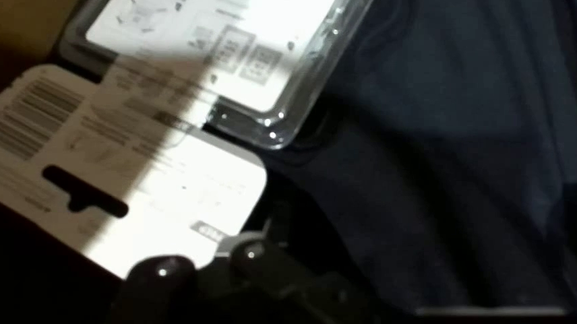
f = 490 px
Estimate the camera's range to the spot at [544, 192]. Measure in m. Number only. 0.156
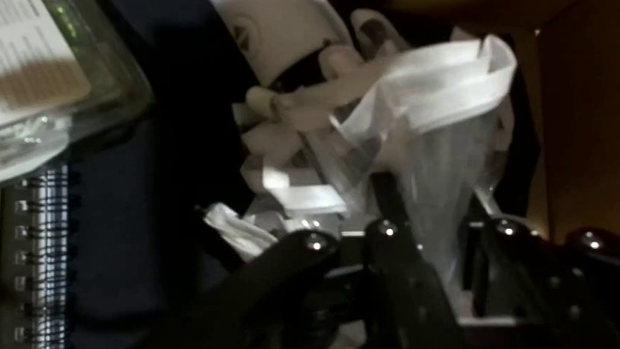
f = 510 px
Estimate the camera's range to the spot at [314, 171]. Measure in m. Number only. 0.180
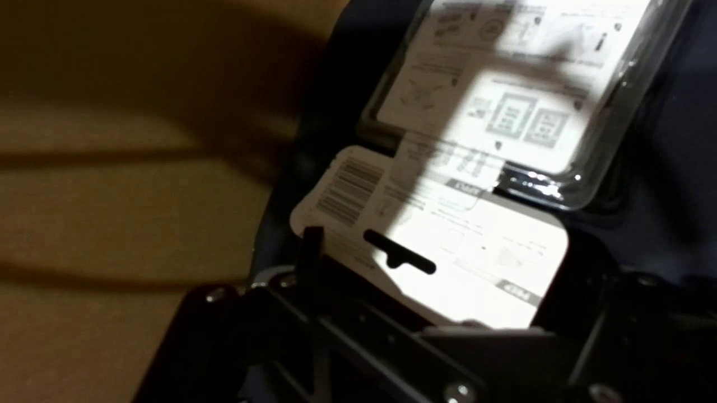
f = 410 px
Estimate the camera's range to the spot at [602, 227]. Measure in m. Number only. 0.150
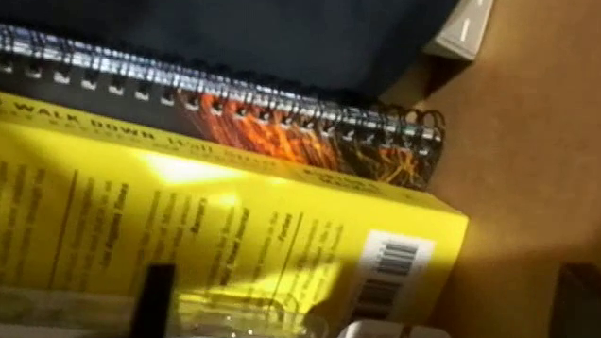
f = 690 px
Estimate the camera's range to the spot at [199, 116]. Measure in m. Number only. 0.236
